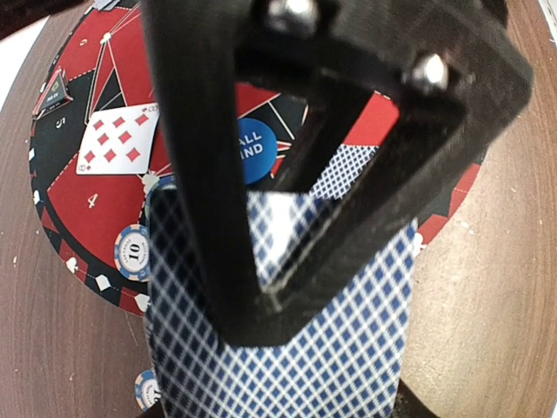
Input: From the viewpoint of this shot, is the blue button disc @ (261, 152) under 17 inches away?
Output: Yes.
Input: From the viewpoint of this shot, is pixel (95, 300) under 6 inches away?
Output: No.
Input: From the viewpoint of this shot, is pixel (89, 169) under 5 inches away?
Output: No.
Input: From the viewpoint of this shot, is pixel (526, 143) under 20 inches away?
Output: Yes.
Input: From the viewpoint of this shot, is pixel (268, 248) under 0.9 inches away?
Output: No.
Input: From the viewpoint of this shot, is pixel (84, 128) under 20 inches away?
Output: Yes.
